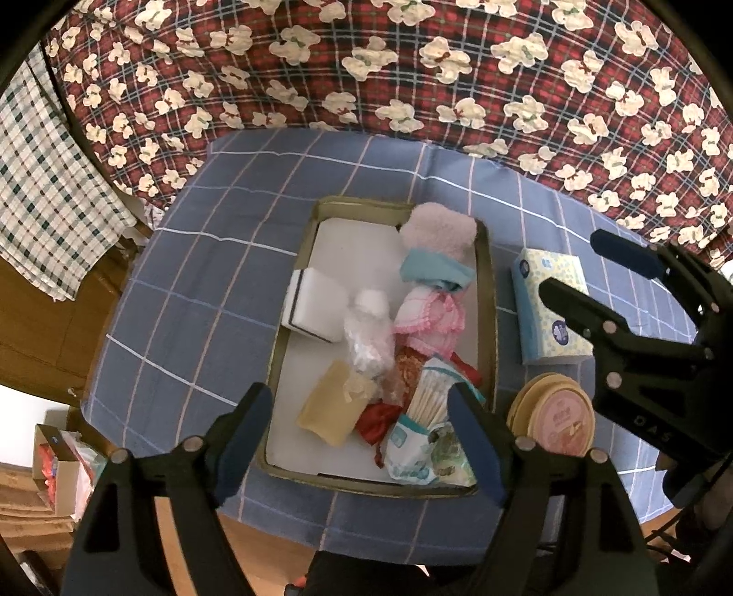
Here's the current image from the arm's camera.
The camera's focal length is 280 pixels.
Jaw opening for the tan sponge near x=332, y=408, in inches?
1.7

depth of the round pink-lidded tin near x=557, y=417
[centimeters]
20.7

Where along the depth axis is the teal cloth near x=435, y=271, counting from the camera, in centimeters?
23.8

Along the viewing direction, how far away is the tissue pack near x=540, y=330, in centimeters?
24.5

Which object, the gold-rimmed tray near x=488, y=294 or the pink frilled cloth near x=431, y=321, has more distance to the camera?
gold-rimmed tray

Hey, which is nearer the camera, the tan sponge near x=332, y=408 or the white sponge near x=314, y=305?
tan sponge

